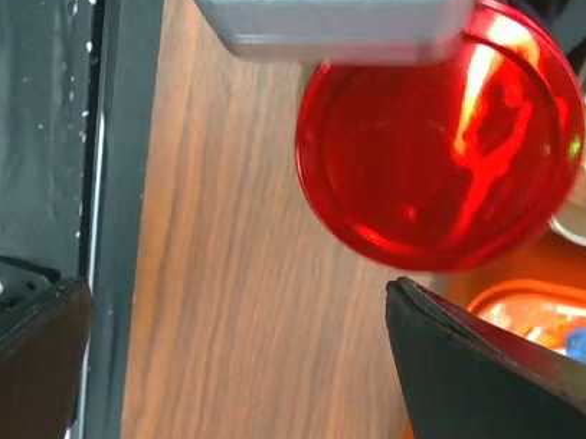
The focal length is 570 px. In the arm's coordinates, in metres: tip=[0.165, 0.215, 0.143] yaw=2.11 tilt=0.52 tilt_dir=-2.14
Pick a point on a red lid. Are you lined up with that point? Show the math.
Red lid: pixel (438, 167)
Going straight down, the gripper lands at: (309, 145)
Error right in the image ~ 0.046 m
Error up in the image ~ 0.038 m, after correcting for the viewing angle (in raw pixels, the point is below the landing spot)
Image right, in the arm's axes = (cos(yaw), sin(yaw)) = (cos(2.11), sin(2.11)) = (-0.513, 0.858)
Image up, in the arm's axes = (-sin(yaw), cos(yaw)) = (-0.858, -0.513)
Move = error right * image right + error up * image up = 0.046 * (-0.513, 0.858) + 0.038 * (-0.858, -0.513) = (-0.056, 0.020) m
Target = tip + move = (0.165, 0.215) + (-0.056, 0.020) = (0.109, 0.235) m
Distance to move = sqrt((-0.056)**2 + 0.020**2) = 0.059 m
Lined up (within 0.02 m)? 0.059 >= 0.02, so no
